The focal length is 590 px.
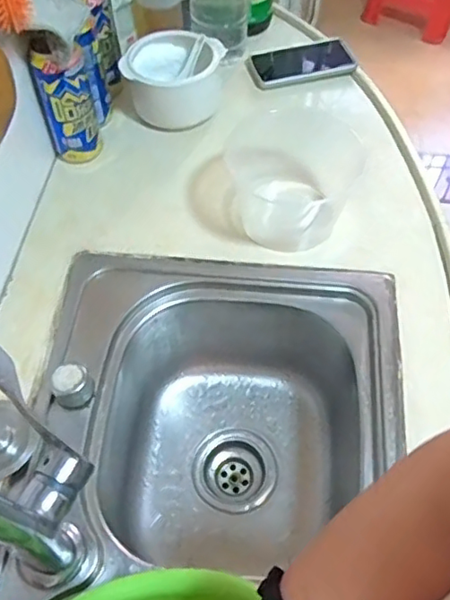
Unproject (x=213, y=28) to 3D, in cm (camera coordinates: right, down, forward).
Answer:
(-1.7, -41.5, 90.0)

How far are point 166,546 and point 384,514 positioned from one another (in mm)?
440

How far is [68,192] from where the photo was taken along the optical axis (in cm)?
79.4

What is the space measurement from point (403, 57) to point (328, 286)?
170.9cm

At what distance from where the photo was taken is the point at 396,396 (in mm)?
626

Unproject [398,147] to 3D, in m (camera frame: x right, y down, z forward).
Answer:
(0.249, -0.219, 0.835)

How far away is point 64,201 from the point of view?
2.564ft

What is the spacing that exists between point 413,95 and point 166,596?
1966 millimetres

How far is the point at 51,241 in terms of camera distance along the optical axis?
2.445ft

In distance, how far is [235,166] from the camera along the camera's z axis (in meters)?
0.791

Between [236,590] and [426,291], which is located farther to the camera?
[426,291]

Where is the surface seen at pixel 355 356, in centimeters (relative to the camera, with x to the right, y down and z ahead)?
(15.3, 6.7, 67.9)

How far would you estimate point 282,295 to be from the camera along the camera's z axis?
0.720 metres

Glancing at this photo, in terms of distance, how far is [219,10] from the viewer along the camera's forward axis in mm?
883

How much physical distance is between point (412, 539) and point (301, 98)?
69.4 cm

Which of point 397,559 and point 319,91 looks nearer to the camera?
point 397,559

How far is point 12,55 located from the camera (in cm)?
69.3

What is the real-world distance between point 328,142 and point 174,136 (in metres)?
0.219

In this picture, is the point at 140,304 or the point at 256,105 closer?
the point at 140,304

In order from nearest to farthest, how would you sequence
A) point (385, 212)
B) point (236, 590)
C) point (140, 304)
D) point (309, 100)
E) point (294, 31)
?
point (236, 590) < point (140, 304) < point (385, 212) < point (309, 100) < point (294, 31)

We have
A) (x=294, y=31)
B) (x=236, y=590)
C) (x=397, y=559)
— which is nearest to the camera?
(x=397, y=559)

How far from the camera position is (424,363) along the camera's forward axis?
64.4 cm

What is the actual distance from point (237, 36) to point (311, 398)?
58.1 cm
